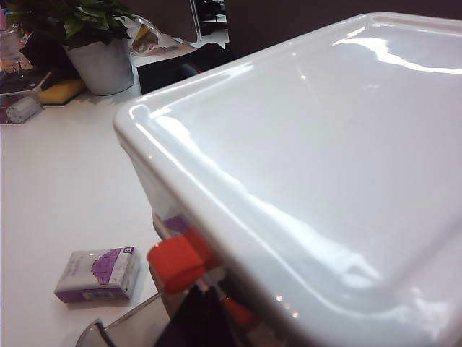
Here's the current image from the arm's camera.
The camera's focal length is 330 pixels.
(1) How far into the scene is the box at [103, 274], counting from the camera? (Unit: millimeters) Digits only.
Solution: 344
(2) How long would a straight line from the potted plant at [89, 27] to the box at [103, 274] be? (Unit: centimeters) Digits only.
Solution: 60.2
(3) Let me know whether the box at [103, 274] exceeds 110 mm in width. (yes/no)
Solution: No.
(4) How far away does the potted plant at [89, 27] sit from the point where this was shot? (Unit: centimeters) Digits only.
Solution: 72.7
